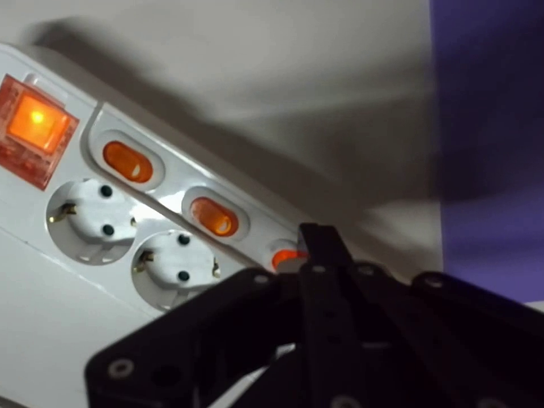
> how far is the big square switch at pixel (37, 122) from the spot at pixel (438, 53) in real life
0.174 metres.
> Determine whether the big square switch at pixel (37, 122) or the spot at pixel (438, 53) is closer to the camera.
The big square switch at pixel (37, 122).
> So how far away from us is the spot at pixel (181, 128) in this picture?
0.200 metres.
